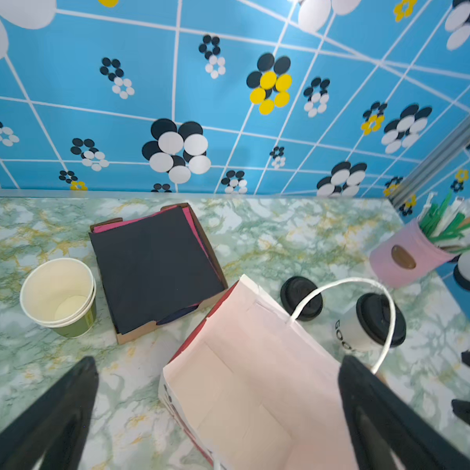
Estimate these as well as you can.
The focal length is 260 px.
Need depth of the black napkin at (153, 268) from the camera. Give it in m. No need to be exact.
roughly 0.50 m
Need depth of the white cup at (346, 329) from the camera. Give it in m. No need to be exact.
roughly 0.51 m
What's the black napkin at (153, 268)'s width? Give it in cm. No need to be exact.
roughly 20 cm
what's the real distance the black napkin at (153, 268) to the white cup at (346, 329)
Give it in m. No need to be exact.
roughly 0.39 m
